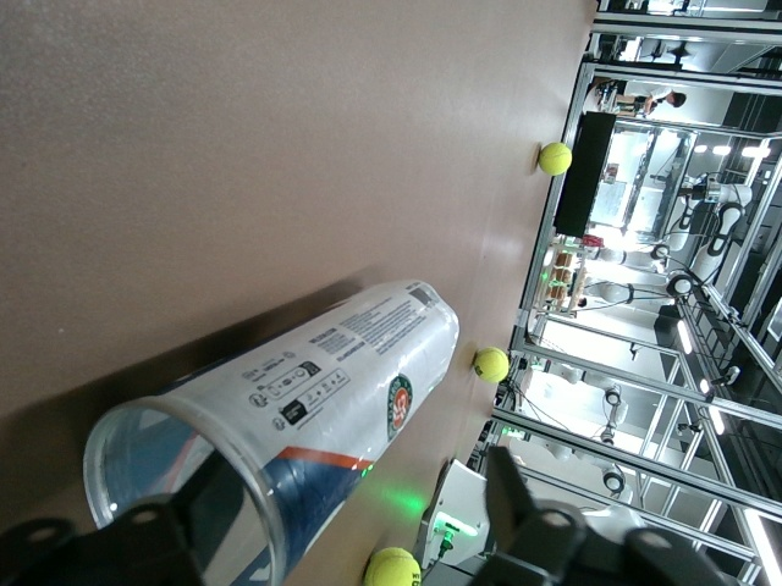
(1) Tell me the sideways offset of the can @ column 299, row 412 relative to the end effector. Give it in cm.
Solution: 2.1cm left.
